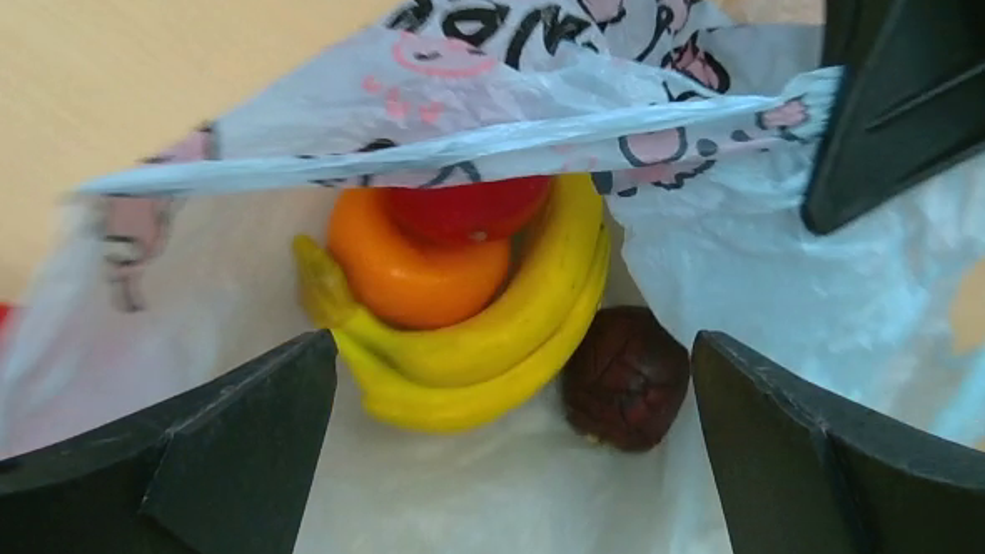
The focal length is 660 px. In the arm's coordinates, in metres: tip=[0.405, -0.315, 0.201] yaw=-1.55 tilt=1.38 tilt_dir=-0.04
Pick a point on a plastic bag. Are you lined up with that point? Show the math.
Plastic bag: at (506, 541)
Where the gripper would land if it went straight down: (419, 480)
Gap right in the picture ~ 0.043 m
Gap up in the picture ~ -0.026 m
Picture right, in the arm's axes = (cos(yaw), sin(yaw)) = (cos(-1.55), sin(-1.55)) = (0.021, -1.000)
Picture up, in the arm's axes = (-sin(yaw), cos(yaw)) = (1.000, 0.021)
Move = gap right * picture right + gap up * picture up = 0.043 * (0.021, -1.000) + (-0.026) * (1.000, 0.021) = (-0.025, -0.044) m
Target = tip + move = (0.405, -0.315) + (-0.025, -0.044) = (0.380, -0.359) m
Distance to move = sqrt((-0.025)**2 + (-0.044)**2) = 0.051 m
Lined up (within 0.02 m)? 0.051 >= 0.02, so no
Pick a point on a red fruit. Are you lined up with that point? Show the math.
Red fruit: at (491, 211)
Where the gripper would land if it went straight down: (419, 480)
Gap right in the picture ~ 0.011 m
Gap up in the picture ~ 0.088 m
Picture right, in the arm's axes = (cos(yaw), sin(yaw)) = (cos(-1.55), sin(-1.55)) = (0.021, -1.000)
Picture up, in the arm's axes = (-sin(yaw), cos(yaw)) = (1.000, 0.021)
Move = gap right * picture right + gap up * picture up = 0.011 * (0.021, -1.000) + 0.088 * (1.000, 0.021) = (0.088, -0.009) m
Target = tip + move = (0.405, -0.315) + (0.088, -0.009) = (0.493, -0.324) m
Distance to move = sqrt(0.088**2 + (-0.009)**2) = 0.088 m
Lined up (within 0.02 m)? 0.088 >= 0.02, so no
